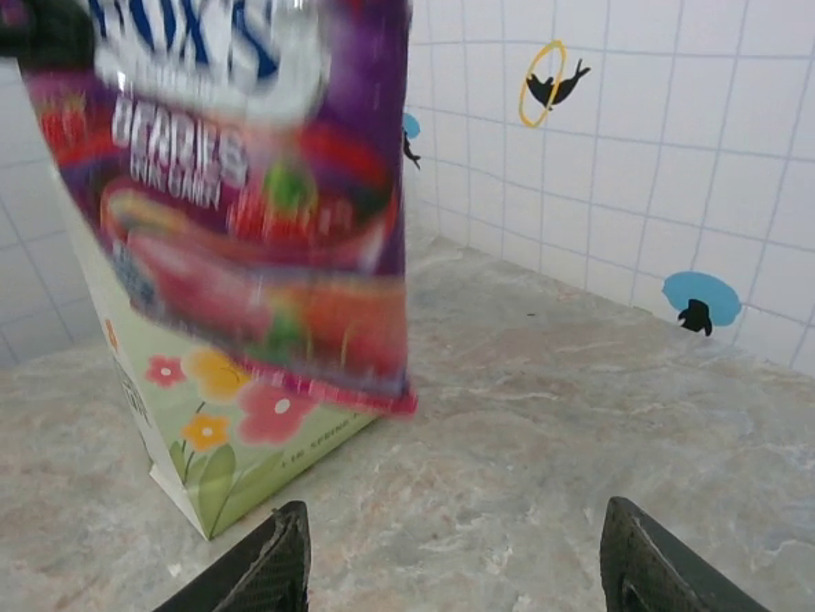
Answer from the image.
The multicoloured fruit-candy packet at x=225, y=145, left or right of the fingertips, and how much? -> Left 0.060 metres.
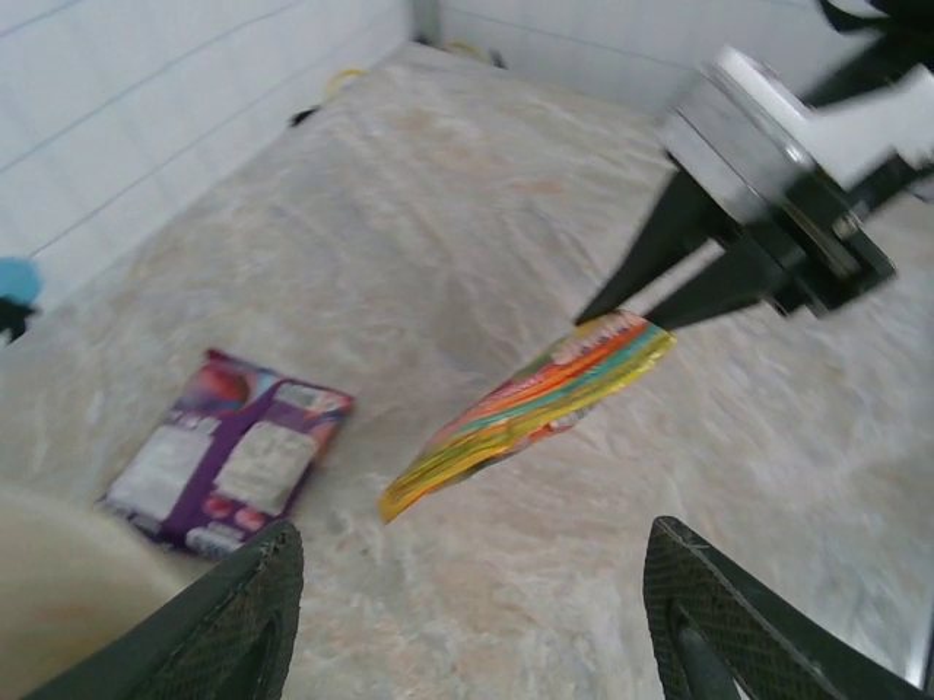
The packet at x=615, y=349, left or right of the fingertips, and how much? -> Right 0.057 metres.
